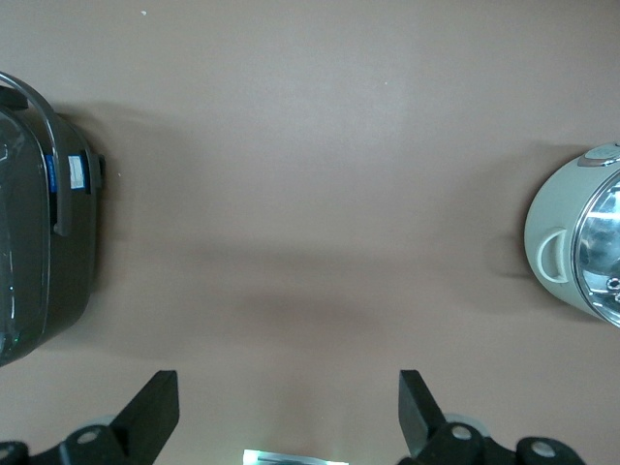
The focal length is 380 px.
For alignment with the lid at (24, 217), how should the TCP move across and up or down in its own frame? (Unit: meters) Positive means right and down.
[-0.335, -0.060]

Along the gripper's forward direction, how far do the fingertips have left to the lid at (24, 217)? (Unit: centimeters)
28.6

